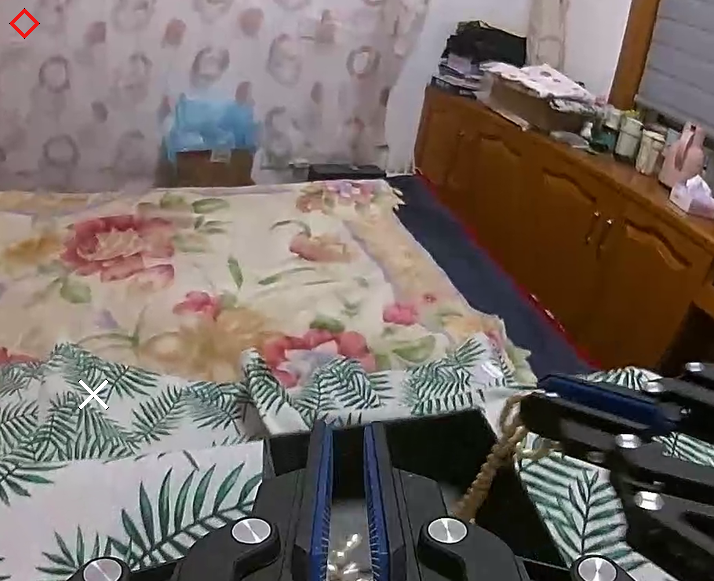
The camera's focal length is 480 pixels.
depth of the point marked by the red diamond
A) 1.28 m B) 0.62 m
A) 1.28 m

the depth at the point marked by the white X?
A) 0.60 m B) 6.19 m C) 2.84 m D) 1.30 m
A) 0.60 m

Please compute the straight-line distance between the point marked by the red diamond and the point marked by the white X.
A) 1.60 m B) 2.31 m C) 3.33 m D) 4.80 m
A) 1.60 m

